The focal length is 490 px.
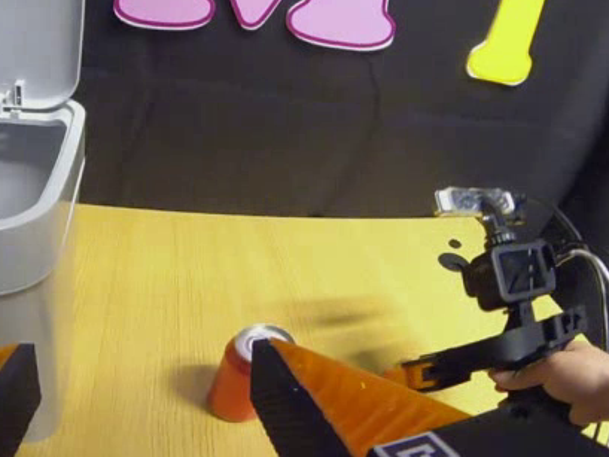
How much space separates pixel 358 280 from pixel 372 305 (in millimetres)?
57

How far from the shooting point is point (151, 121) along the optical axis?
0.59 m

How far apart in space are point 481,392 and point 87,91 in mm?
689

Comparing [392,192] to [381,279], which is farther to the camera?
[392,192]

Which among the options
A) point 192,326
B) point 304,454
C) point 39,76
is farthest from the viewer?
point 192,326

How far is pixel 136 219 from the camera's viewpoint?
2.238ft

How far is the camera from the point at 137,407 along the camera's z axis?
1.390 feet

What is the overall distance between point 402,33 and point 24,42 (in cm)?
48.5

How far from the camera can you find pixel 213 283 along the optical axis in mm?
617

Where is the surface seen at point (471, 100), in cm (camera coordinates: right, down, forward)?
(28.1, -21.1, 71.7)

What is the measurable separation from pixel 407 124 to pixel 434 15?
0.19m

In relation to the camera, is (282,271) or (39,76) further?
(282,271)

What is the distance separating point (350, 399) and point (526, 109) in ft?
2.63

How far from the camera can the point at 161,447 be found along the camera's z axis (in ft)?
1.29

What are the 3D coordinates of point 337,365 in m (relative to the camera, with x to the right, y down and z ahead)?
(0.012, 0.047, 0.139)

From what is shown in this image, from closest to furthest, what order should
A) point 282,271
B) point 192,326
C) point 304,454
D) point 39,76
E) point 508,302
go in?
point 304,454, point 39,76, point 508,302, point 192,326, point 282,271

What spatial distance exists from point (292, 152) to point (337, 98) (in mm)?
113

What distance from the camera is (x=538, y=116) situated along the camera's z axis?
31.18 inches

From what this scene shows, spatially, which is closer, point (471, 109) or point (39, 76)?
point (39, 76)

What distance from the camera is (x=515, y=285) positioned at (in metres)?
0.39

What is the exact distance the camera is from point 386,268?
750mm

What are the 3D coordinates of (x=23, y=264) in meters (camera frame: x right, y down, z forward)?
(-0.144, 0.027, 0.219)

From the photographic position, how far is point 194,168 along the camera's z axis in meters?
0.67
